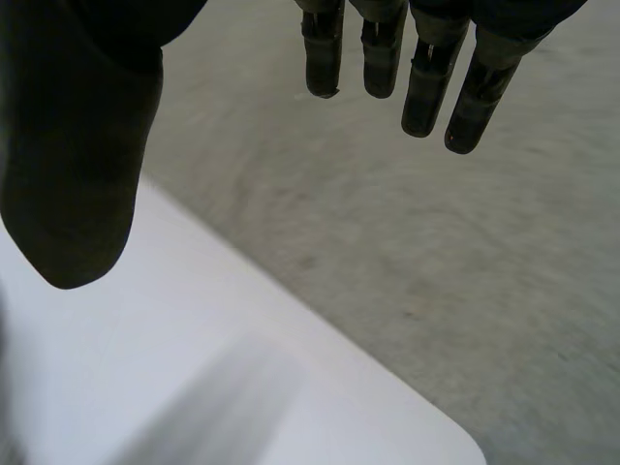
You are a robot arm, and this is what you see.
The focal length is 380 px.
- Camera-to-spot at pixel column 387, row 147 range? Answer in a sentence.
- It's 64.4 centimetres away.
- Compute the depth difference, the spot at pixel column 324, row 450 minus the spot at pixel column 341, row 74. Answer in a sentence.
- That's about -20.0 centimetres.
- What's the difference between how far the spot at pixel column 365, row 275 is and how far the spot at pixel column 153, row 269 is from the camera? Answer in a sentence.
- My estimate is 13.9 centimetres.
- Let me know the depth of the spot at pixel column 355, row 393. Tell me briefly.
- Roughly 57.6 centimetres.
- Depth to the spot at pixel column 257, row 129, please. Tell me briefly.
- Somewhere near 70.1 centimetres.
